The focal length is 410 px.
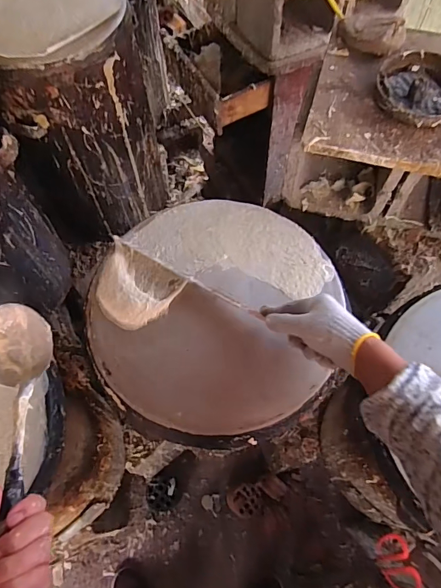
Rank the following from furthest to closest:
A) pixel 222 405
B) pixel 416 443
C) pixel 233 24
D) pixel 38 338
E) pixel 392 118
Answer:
pixel 233 24 > pixel 392 118 > pixel 222 405 > pixel 38 338 > pixel 416 443

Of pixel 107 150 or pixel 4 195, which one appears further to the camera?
pixel 107 150

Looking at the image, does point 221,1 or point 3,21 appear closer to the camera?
point 3,21

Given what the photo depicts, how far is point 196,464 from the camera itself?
1.282 m

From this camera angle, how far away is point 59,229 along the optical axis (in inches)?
51.67

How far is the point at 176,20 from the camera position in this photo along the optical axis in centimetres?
233.1

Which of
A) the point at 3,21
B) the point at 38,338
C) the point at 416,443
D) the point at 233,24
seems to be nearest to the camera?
the point at 416,443

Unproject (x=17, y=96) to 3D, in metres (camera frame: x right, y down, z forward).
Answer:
(-0.454, -0.438, 0.921)

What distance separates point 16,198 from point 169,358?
2.226 feet

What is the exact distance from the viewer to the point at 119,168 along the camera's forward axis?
3.759 feet

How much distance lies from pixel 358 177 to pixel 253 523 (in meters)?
1.015

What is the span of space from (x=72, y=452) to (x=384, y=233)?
67.6 cm

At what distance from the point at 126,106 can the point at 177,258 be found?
607mm

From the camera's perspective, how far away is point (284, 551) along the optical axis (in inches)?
46.48

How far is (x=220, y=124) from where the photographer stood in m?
1.071

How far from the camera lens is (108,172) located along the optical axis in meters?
1.136

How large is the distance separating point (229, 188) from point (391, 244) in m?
0.827

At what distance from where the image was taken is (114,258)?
625 millimetres

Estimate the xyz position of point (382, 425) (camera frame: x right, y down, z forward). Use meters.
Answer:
(0.167, 0.136, 0.417)

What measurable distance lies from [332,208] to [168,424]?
521mm

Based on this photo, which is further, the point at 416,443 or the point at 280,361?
the point at 280,361

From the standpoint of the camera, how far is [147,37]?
1340 millimetres

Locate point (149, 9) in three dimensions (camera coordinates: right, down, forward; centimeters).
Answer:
(-22.1, -87.5, 130.0)
